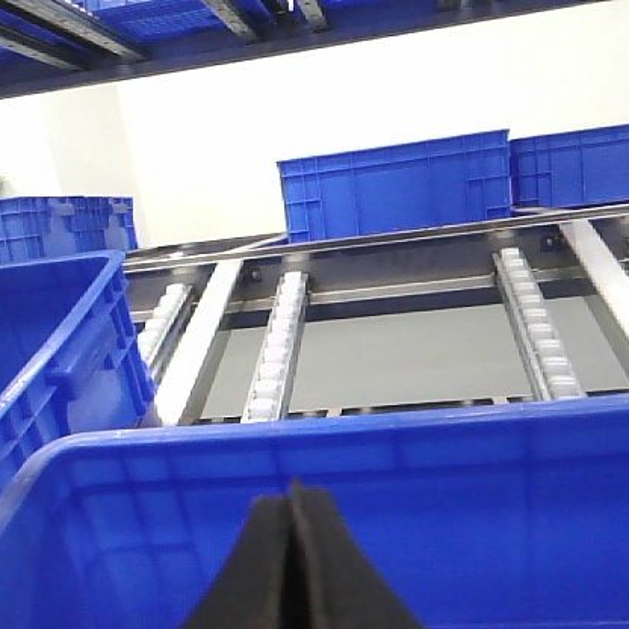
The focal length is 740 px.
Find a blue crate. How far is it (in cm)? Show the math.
Location: (437, 182)
Opposite edges: (287, 204), (508, 172)
Size in pixels = √((508 − 287)² + (204 − 172)²) = 223 px
Real size ≈ 42.1 cm
Distance = focal length × real size / size in pixels = 740 × 42.1 / 223 = 139.7 cm
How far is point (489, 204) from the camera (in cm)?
141.3
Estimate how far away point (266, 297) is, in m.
1.116
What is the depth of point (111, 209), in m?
1.974
